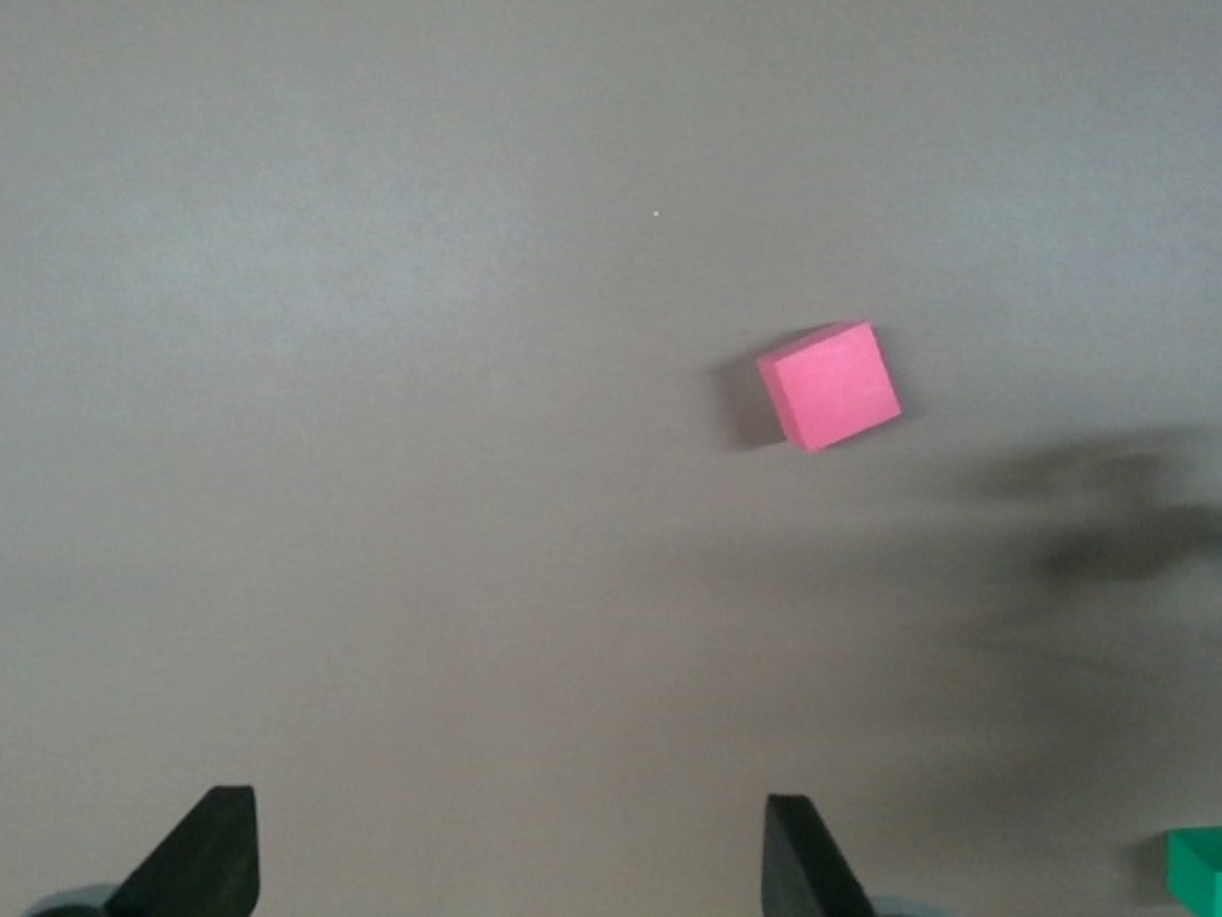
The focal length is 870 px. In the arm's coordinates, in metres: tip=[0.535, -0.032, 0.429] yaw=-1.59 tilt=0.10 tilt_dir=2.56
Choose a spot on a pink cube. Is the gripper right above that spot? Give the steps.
Pink cube: at (829, 383)
Spot straight below the gripper: (586, 496)
Error right in the image ≈ 0.147 m
Error up in the image ≈ 0.076 m
Image right, in the arm's axes = (cos(yaw), sin(yaw)) = (cos(-1.59), sin(-1.59)) = (-0.019, -1.000)
Image up, in the arm's axes = (-sin(yaw), cos(yaw)) = (1.000, -0.019)
Move = error right × image right + error up × image up = 0.147 × (-0.019, -1.000) + 0.076 × (1.000, -0.019) = (0.073, -0.148) m
Goal = tip + move = (0.535, -0.032) + (0.073, -0.148) = (0.608, -0.180) m
Length of the move = √(0.073² + (-0.148)²) = 0.165 m
Lined up (within 0.02 m)? 0.165 ≥ 0.02, so no
